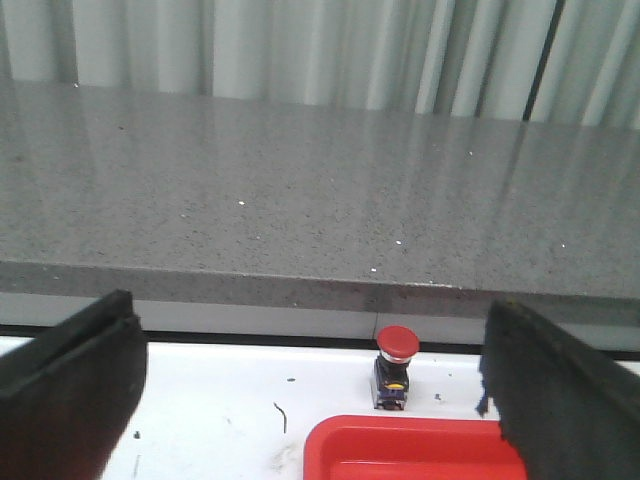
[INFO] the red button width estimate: 3.8 cm.
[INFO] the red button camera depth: 45.1 cm.
